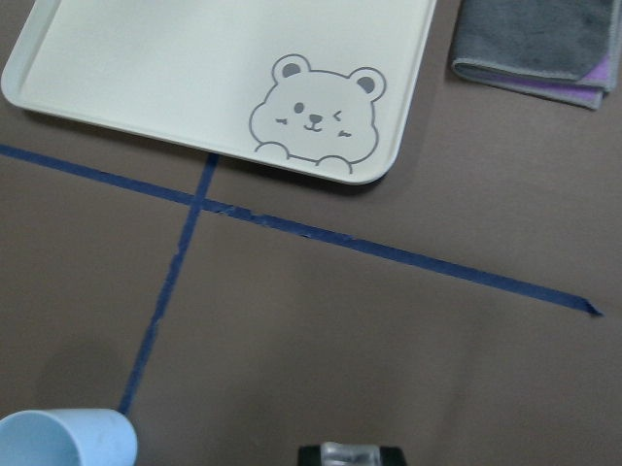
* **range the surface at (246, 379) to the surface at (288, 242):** 11.1 cm
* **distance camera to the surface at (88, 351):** 36.5 cm
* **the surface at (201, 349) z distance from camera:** 35.4 cm
